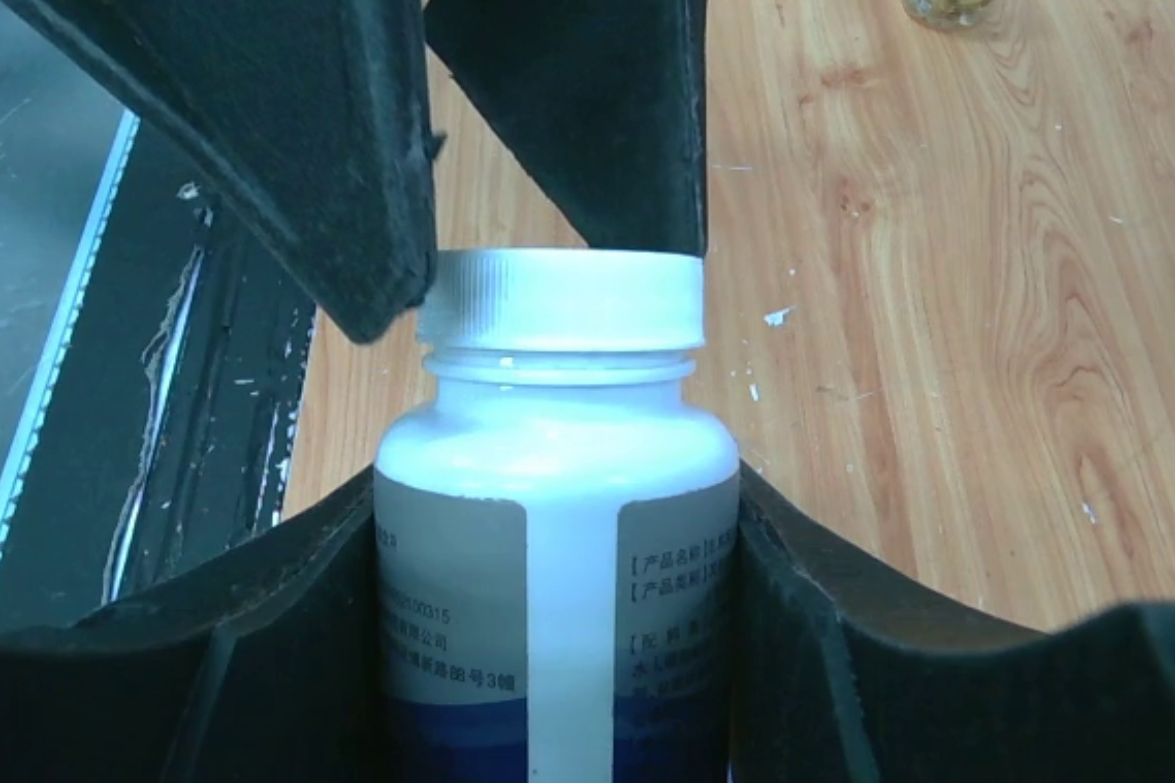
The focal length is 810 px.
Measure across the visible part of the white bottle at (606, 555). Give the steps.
True size ≈ 4.5 cm
Edges: (378, 555), (734, 555)
Size in the image = 734 − 378 = 356 px
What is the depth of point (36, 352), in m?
0.382
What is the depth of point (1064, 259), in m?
0.403
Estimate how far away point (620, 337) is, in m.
0.094
